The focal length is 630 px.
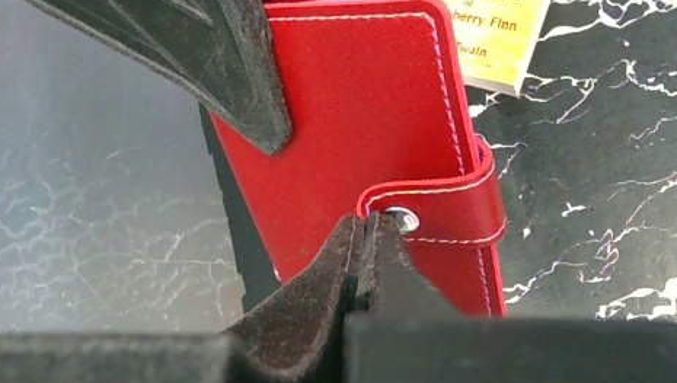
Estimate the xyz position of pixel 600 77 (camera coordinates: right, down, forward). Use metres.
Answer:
(0.185, -0.080, 0.426)

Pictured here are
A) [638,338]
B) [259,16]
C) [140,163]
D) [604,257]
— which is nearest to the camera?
[638,338]

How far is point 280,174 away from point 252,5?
0.163 ft

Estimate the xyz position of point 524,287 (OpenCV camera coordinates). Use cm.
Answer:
(12.6, 6.5, 42.0)

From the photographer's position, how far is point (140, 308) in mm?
542

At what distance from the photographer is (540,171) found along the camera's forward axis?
431 millimetres

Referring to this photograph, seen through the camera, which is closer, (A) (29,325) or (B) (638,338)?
(B) (638,338)

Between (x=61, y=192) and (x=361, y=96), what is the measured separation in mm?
531

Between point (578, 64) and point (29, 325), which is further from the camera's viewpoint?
point (29, 325)

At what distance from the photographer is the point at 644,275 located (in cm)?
39.1

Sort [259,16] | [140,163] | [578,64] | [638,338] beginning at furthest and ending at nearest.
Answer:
[140,163] > [578,64] > [259,16] > [638,338]

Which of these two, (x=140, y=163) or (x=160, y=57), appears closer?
(x=160, y=57)

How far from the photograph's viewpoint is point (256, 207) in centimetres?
18.9

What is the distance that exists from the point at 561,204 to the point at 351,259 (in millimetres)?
342

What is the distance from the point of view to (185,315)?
0.521 meters

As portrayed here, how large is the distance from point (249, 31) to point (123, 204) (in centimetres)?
46.6

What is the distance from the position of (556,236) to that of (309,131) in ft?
1.007

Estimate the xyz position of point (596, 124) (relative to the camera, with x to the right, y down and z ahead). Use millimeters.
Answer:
(179, -46, 422)

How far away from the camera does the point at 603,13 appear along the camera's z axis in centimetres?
43.4

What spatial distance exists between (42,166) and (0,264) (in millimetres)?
97

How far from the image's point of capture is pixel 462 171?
0.453 ft

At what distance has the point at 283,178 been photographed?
0.568 ft

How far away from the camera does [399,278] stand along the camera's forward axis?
0.101 meters
